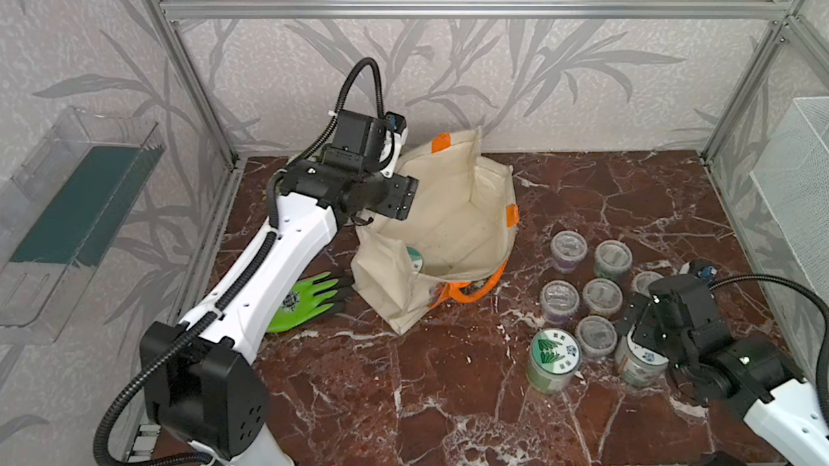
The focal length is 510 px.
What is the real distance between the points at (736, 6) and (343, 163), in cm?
81.9
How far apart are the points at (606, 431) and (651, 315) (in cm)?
25.0
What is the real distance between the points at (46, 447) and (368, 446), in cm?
45.8
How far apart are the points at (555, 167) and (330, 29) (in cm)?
59.6
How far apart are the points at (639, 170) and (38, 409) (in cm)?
120.0
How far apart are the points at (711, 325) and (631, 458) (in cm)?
34.3
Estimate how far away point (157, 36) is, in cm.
97.7
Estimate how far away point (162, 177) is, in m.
1.015
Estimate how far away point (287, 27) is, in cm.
100.9
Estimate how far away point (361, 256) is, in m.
0.870
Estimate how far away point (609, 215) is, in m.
1.118
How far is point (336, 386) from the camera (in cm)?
87.9
